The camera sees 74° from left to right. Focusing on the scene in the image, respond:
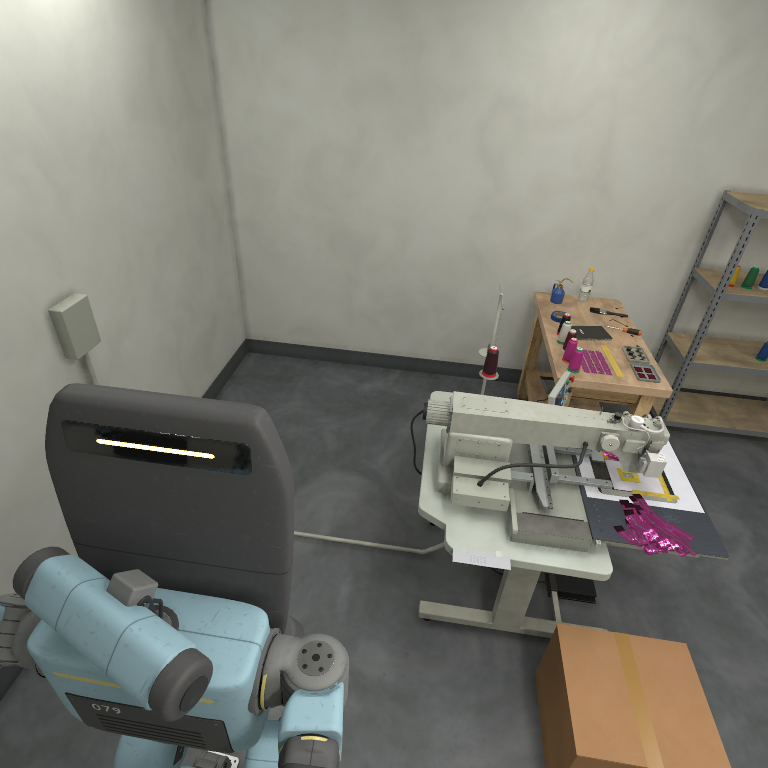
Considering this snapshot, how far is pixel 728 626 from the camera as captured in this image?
230.2 centimetres

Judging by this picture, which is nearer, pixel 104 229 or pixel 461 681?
pixel 461 681

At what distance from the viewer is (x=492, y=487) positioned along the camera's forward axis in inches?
69.87

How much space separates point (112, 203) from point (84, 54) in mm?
553

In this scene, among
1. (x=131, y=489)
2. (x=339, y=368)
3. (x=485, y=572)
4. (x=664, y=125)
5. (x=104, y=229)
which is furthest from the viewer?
(x=339, y=368)

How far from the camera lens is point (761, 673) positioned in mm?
2133

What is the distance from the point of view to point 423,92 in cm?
288.9

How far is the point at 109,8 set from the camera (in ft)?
6.78

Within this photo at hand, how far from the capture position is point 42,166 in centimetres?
182.3

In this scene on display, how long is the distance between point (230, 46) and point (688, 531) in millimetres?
3319

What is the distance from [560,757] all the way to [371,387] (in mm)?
2486

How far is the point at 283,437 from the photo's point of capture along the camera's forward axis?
3.23 meters

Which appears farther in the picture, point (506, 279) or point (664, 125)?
point (506, 279)

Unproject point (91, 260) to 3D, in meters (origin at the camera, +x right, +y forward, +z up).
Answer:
(-1.239, 2.136, 0.523)

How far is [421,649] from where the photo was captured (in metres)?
2.15

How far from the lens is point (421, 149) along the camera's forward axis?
3057 mm

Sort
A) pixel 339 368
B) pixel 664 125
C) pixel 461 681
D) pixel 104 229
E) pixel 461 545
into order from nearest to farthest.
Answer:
pixel 461 545 → pixel 461 681 → pixel 104 229 → pixel 664 125 → pixel 339 368

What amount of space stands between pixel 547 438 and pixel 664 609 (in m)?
1.26

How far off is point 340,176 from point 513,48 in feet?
3.92

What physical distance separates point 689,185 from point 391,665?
3.06 meters

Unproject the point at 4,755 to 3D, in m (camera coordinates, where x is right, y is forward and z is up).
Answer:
(-1.331, 1.769, -1.303)

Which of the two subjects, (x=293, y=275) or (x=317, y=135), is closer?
(x=317, y=135)

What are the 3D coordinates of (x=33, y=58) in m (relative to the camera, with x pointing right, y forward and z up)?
(-1.204, 1.731, 1.118)
